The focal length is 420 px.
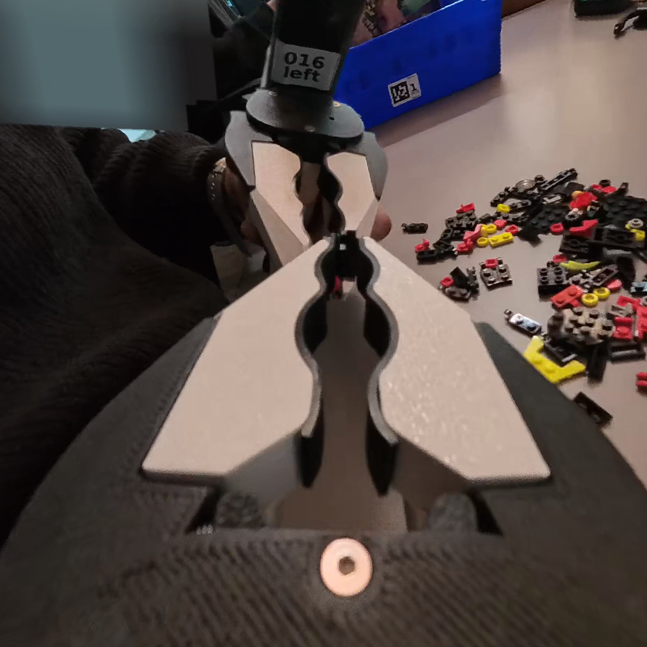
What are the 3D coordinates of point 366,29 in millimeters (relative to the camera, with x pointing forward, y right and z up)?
(543, 62, 413)

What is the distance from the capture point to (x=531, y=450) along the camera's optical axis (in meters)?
0.068

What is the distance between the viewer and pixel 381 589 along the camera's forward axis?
0.169ft

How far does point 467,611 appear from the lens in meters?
0.049

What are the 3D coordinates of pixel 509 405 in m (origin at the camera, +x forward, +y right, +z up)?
(0.075, 0.034, -0.014)

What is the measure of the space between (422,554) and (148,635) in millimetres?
31

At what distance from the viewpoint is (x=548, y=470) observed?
0.065 m

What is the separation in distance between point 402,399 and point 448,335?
21mm

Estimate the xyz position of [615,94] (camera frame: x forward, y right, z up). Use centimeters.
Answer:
(37.6, 29.2, 22.8)

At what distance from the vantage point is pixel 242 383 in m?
0.082

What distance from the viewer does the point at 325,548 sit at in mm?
55

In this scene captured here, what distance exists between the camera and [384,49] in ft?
1.530

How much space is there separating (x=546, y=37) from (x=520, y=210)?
43.4cm

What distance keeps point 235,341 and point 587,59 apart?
58.4 cm

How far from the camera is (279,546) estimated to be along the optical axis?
56mm

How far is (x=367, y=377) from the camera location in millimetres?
265

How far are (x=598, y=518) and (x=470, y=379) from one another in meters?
0.028

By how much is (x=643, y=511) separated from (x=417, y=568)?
0.115ft
